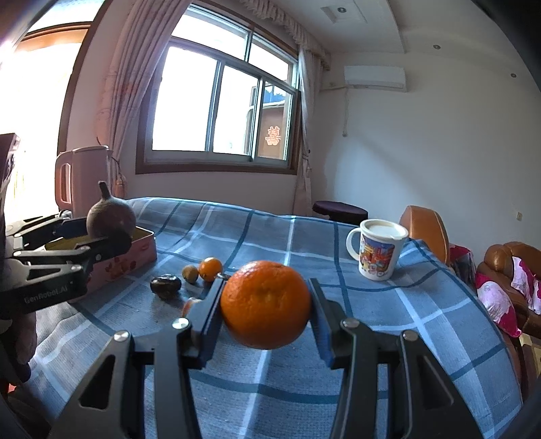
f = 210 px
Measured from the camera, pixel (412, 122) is 167.6 centimeters away.
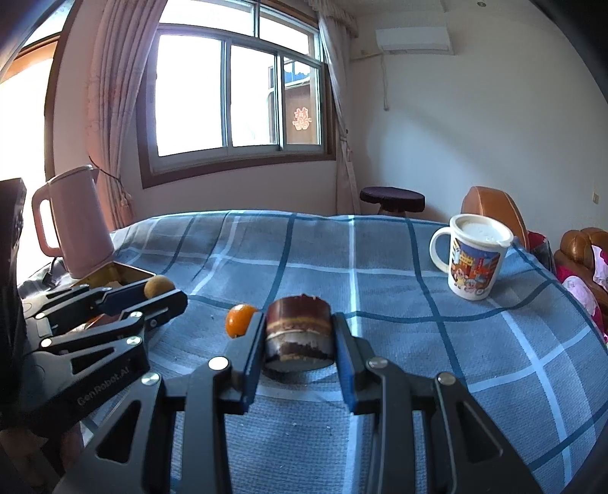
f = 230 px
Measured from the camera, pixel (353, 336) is 9.4 centimeters away.
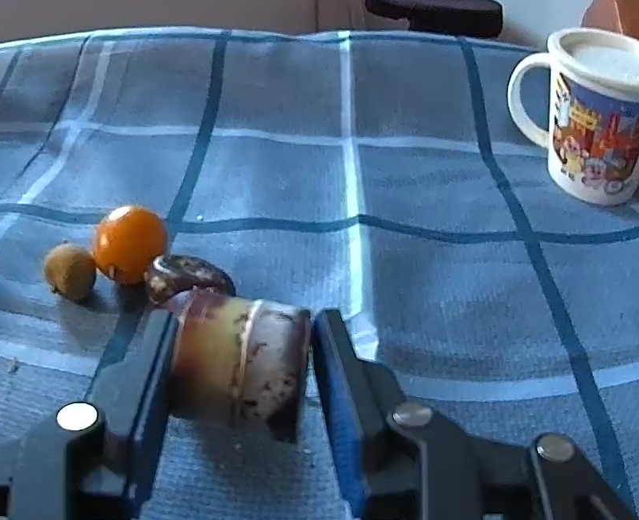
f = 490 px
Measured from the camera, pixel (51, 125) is 34.1 centimeters away.
